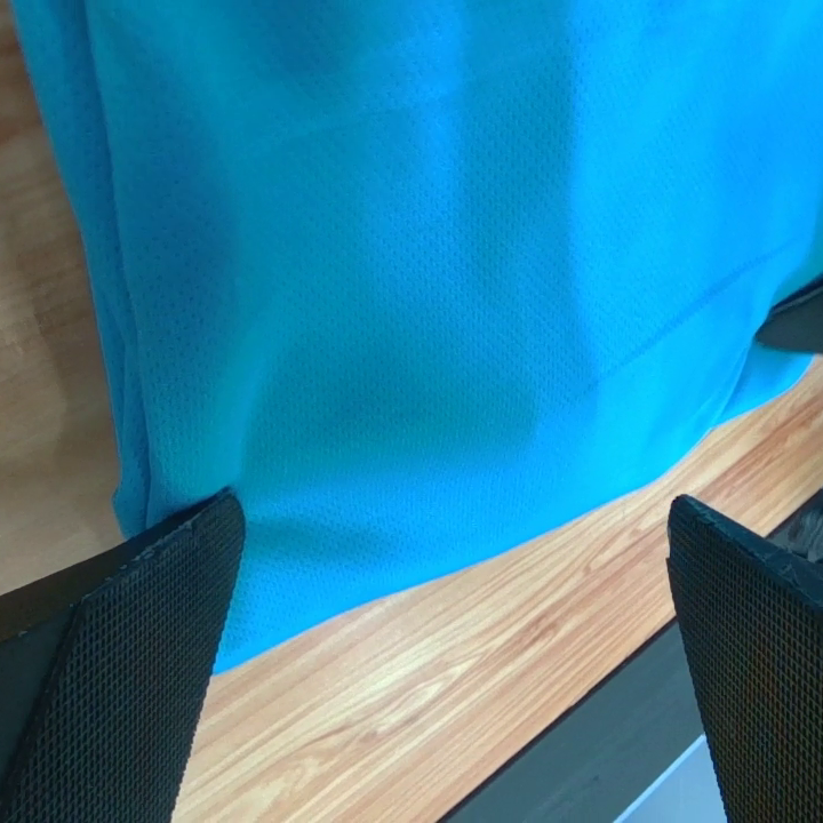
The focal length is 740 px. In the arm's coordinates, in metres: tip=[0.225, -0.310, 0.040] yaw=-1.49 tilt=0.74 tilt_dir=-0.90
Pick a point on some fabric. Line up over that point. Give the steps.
Fabric: at (457, 213)
Going straight down, the gripper lands at: (397, 471)
Gap right in the image ~ 0.014 m
Gap up in the image ~ 0.054 m
Image right, in the arm's axes = (cos(yaw), sin(yaw)) = (cos(-1.49), sin(-1.49)) = (0.081, -0.997)
Image up, in the arm's axes = (-sin(yaw), cos(yaw)) = (0.997, 0.081)
Move = gap right * image right + gap up * image up = 0.014 * (0.081, -0.997) + 0.054 * (0.997, 0.081) = (0.055, -0.010) m
Goal = tip + move = (0.225, -0.310) + (0.055, -0.010) = (0.280, -0.320) m
Distance to move = sqrt(0.055**2 + (-0.010)**2) = 0.056 m
Lined up before the move (within 0.02 m)? 0.056 >= 0.02, so no
